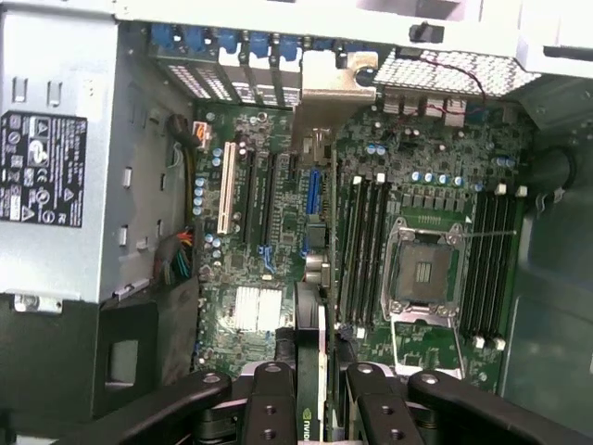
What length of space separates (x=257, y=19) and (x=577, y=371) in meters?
0.33

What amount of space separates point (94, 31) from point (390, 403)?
0.24 meters

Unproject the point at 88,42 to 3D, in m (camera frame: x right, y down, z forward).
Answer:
(-0.117, -0.105, 0.204)

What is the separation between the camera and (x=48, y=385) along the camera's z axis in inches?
8.56

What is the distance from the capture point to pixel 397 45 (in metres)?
0.20

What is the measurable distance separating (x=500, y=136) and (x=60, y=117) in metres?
0.36

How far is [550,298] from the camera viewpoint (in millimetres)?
307

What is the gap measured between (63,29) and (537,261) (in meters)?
0.40

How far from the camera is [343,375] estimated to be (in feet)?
0.38

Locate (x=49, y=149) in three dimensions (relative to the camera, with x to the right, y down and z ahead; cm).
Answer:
(-14.2, -4.4, 20.8)

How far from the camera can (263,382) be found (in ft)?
0.33

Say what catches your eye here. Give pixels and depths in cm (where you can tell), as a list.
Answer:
- gpu (316, 371)
- motherboard (278, 223): 35.6 cm
- power supply (56, 176): 20.9 cm
- empty processor socket (423, 273): 35.6 cm

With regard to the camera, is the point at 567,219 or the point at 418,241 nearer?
the point at 567,219

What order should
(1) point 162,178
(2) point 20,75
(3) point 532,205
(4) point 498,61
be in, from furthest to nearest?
(3) point 532,205 → (1) point 162,178 → (4) point 498,61 → (2) point 20,75

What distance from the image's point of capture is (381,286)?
0.36 metres

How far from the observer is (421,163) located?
0.35m

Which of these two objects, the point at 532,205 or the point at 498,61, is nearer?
the point at 498,61

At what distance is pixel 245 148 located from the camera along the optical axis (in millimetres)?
348
